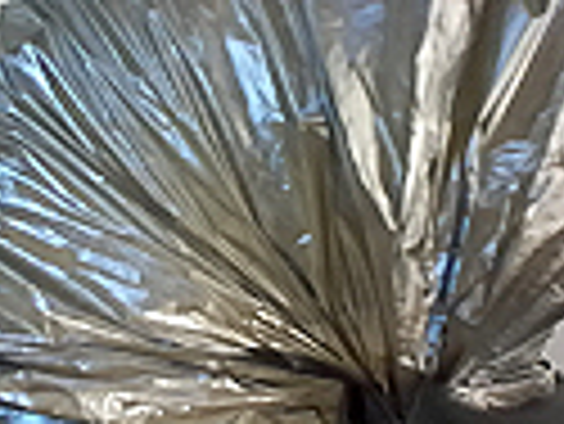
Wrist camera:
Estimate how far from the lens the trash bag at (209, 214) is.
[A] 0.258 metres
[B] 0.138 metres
B
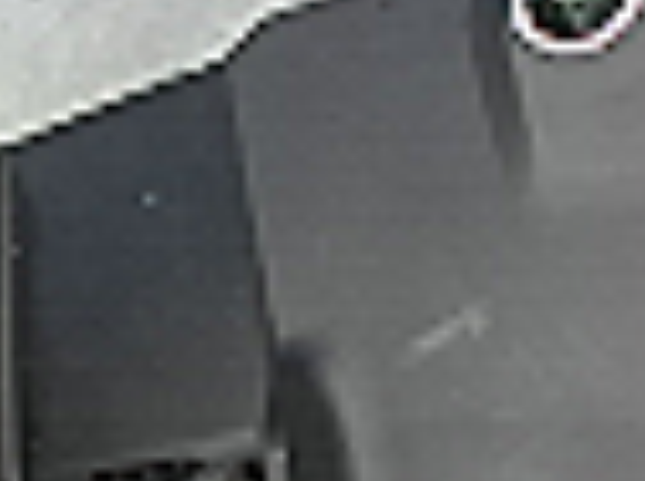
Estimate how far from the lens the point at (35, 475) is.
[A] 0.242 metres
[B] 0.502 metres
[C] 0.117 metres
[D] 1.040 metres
B
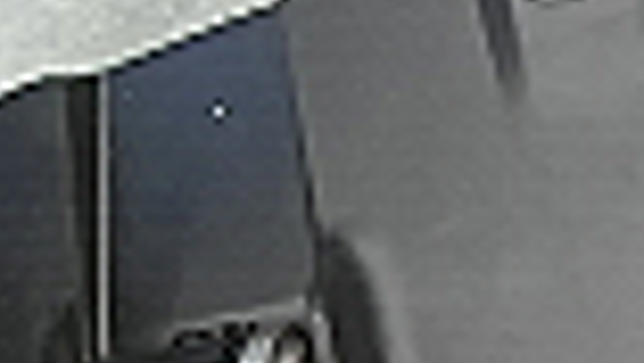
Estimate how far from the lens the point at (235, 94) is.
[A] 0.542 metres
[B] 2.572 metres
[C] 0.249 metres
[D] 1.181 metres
A
